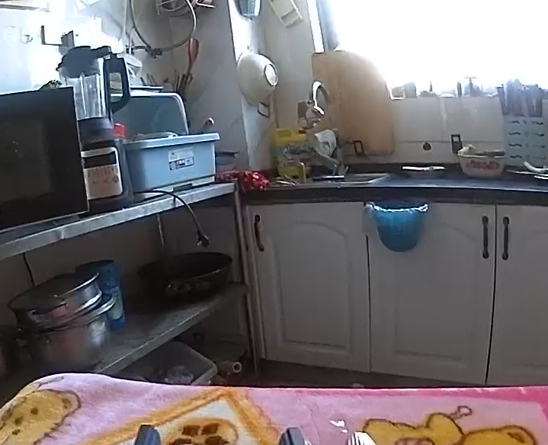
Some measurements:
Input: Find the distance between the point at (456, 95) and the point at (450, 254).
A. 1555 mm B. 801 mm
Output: B. 801 mm
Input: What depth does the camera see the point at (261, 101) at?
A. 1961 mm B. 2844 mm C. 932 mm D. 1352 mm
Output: A. 1961 mm
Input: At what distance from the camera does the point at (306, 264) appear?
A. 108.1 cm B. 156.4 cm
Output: B. 156.4 cm
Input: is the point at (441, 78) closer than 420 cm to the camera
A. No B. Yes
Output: B. Yes
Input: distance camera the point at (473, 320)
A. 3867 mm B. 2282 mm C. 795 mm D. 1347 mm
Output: D. 1347 mm
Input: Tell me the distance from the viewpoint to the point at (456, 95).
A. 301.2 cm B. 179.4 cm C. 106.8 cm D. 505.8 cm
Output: B. 179.4 cm
